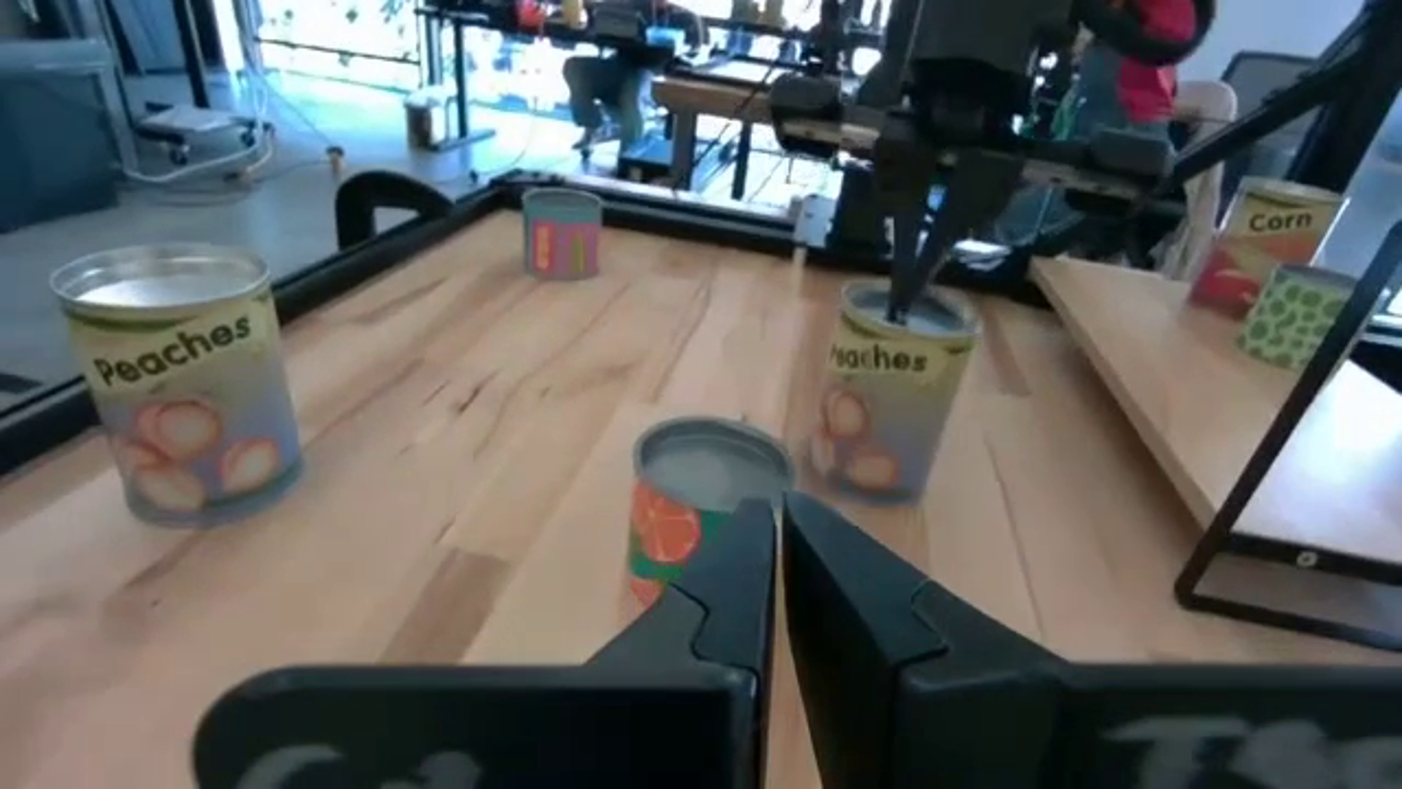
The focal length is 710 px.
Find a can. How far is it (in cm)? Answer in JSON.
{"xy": [167, 303], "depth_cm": 25.1}
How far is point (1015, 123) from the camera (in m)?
0.318
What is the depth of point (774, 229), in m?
0.726
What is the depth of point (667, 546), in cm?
26.7
